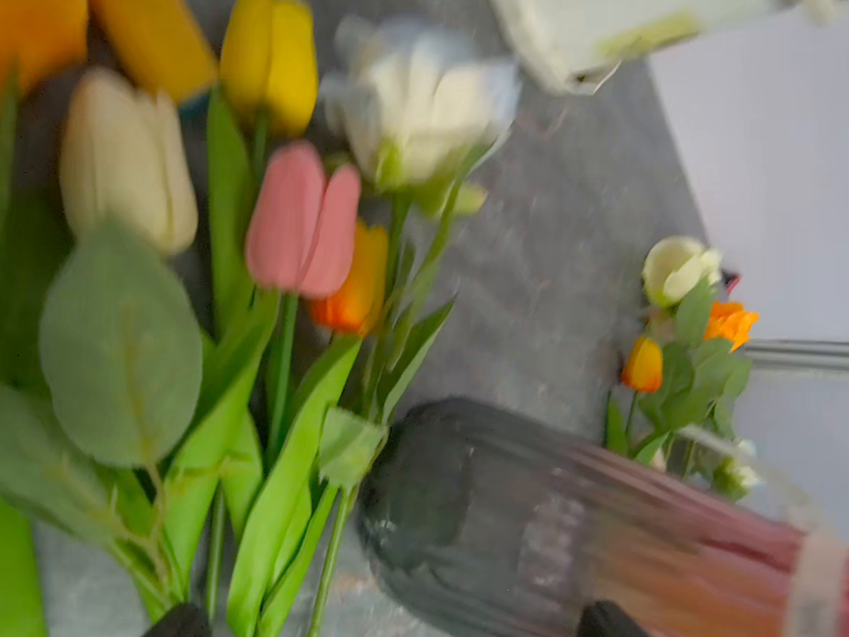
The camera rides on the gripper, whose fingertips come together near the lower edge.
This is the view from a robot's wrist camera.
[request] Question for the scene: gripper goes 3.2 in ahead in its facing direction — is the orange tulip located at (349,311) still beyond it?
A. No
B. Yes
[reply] B
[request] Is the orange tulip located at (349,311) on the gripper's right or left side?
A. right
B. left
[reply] B
